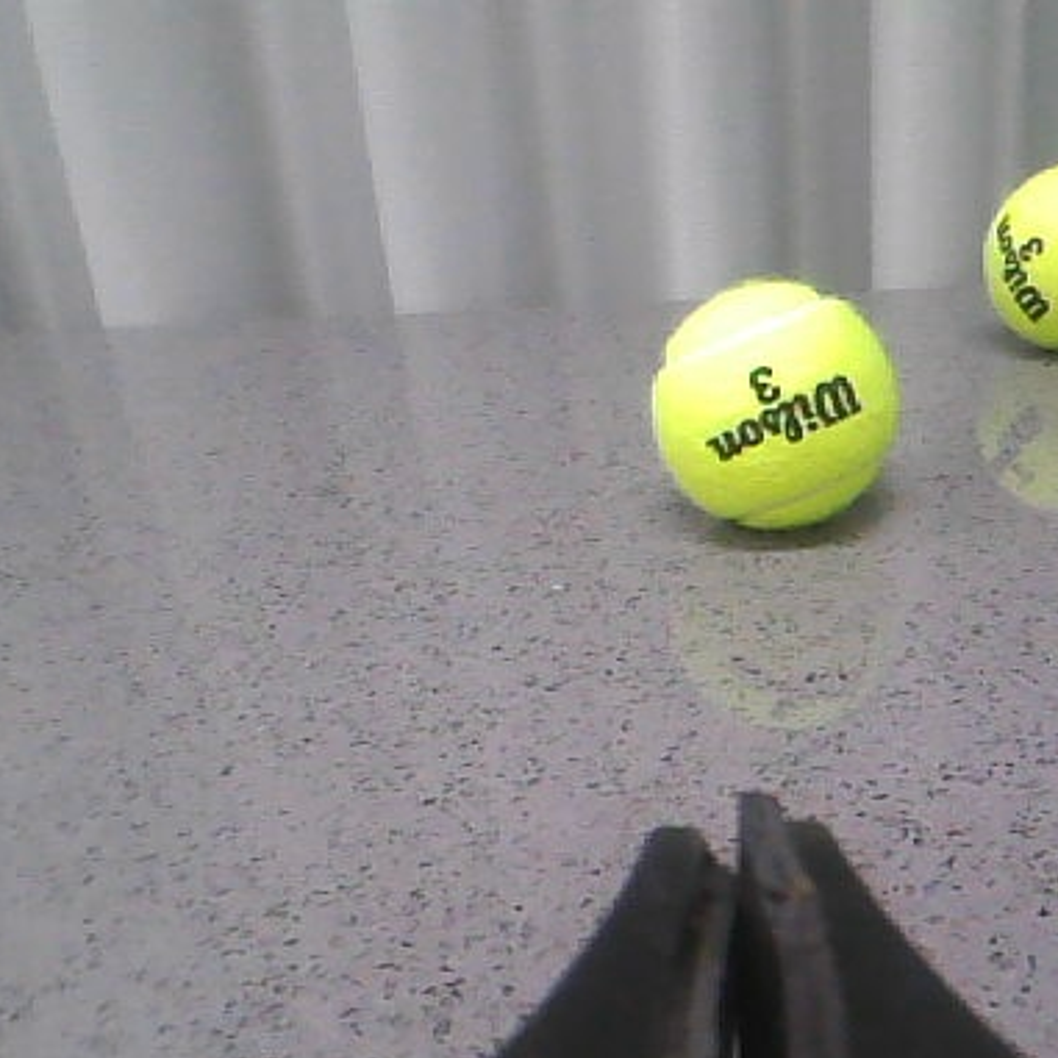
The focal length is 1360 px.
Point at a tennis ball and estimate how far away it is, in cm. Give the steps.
Location: (773, 387)
Opposite edges: (732, 521), (815, 291)
Apparent size = √((815 − 732)² + (521 − 291)²) = 245 px
Actual size ≈ 6.2 cm
Distance = focal length × actual size ÷ apparent size = 1360 × 6.2 ÷ 245 = 34.4 cm
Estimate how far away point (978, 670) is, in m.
0.301
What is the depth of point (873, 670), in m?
0.302
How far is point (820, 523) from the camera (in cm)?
37.5
